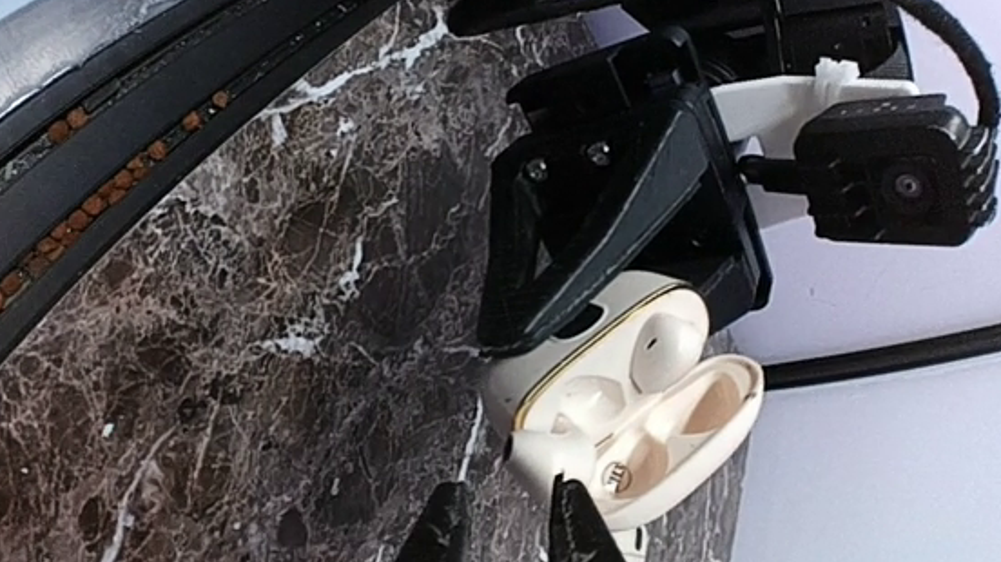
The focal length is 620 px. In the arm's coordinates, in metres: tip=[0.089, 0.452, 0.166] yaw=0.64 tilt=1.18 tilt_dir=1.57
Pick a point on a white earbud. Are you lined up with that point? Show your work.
White earbud: pixel (671, 345)
Spot straight below the gripper: (132, 440)
Gap right in the picture ~ 0.036 m
Gap up in the picture ~ 0.030 m
Picture right, in the arm's axes = (cos(yaw), sin(yaw)) = (cos(0.64), sin(0.64)) = (0.802, 0.597)
Picture up, in the arm's axes = (-sin(yaw), cos(yaw)) = (-0.597, 0.802)
Move = gap right * picture right + gap up * picture up = 0.036 * (0.802, 0.597) + 0.030 * (-0.597, 0.802) = (0.011, 0.046) m
Target = tip + move = (0.089, 0.452) + (0.011, 0.046) = (0.100, 0.498) m
Length of the move = sqrt(0.011**2 + 0.046**2) = 0.047 m
Lined up (within 0.02 m)? 0.047 >= 0.02, so no
